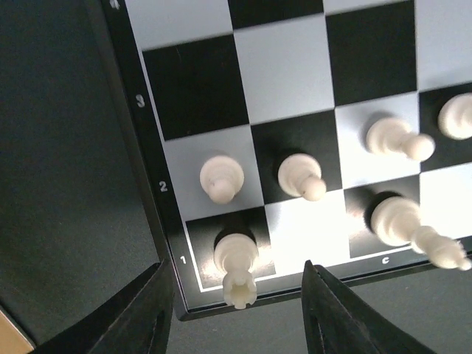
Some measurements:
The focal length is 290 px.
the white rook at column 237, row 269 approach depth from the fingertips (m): 0.005
